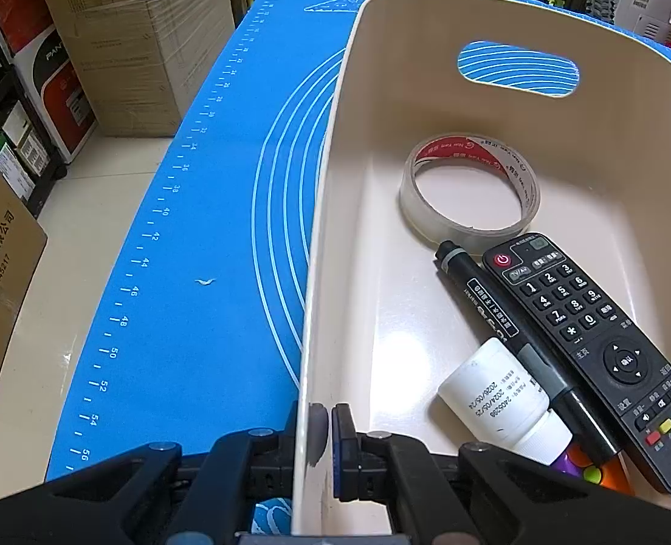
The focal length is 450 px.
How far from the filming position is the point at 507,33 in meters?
0.225

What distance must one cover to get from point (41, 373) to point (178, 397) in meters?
0.654

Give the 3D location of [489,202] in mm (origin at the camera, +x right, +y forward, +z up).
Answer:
(99, 278, 46)

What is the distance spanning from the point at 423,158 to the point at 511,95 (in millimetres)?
72

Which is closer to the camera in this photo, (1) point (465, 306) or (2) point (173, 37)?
(1) point (465, 306)

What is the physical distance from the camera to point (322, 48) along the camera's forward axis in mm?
375

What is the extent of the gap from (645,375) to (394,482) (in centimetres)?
16.3

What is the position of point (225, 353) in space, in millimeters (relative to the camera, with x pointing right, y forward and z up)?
(-56, 225, -41)

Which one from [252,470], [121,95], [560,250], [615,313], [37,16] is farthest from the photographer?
[121,95]

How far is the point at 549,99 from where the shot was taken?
9.99 inches

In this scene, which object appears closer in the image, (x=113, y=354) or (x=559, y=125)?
(x=113, y=354)

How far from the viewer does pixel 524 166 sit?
10.58 inches

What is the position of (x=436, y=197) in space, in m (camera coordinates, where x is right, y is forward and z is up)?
(0.063, 0.279, 0.048)

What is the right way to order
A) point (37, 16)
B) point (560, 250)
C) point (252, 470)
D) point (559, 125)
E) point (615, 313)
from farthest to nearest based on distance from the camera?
point (37, 16)
point (559, 125)
point (560, 250)
point (615, 313)
point (252, 470)

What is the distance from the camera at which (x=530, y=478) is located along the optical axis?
73mm

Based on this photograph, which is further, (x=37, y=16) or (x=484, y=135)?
(x=37, y=16)

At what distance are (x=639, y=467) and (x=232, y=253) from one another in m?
0.240

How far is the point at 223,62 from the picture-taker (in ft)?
1.200

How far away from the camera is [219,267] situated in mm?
252

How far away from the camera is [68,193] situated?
35.23 inches

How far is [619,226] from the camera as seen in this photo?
26.6cm

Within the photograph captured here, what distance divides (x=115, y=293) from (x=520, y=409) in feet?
0.731

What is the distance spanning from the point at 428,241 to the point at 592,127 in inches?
5.64
